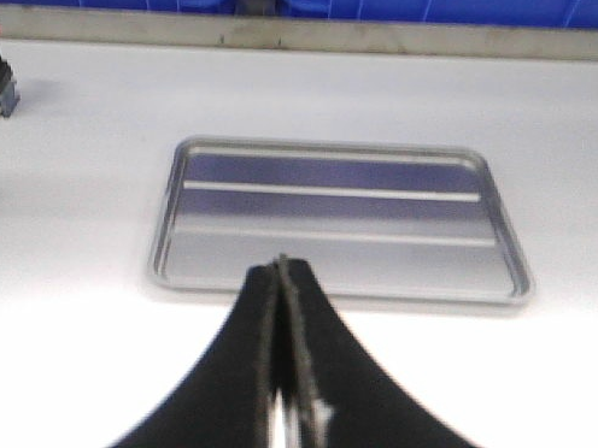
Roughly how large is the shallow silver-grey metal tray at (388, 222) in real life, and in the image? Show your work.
True span ≈ 23.4 cm
Opposite edges: (163, 211), (510, 228)
Span in pixels = √((510 − 163)² + (228 − 211)²) = 347 px
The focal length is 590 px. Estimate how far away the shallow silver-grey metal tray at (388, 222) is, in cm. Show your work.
Distance = focal length × true span ÷ span in pixels = 590 × 23.4 ÷ 347 = 39.8 cm
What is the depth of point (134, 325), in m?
0.341
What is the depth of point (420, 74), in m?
0.565
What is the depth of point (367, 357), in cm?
8.0
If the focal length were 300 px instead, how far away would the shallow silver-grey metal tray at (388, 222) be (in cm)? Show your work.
Distance = focal length × true span ÷ span in pixels = 300 × 23.4 ÷ 347 = 20.2 cm
